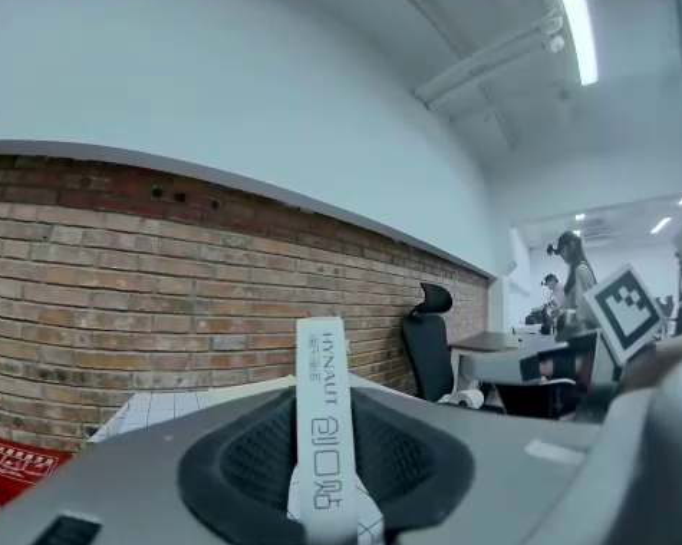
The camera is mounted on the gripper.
Guess how far point 437,212 is from the lens. A rough figure will do. Reply in plain English.
That's 143 centimetres.
How far away does point 289,227 sit from the point where this was shot? A rough figure will do. Reply in plain English.
Roughly 84 centimetres.
Identify the one closer to the camera: point 358,369 or point 404,369. Reply in plain English.
Point 358,369, I think.
Which is closer: point 503,327, point 428,148? Reply in plain English.
That would be point 428,148.
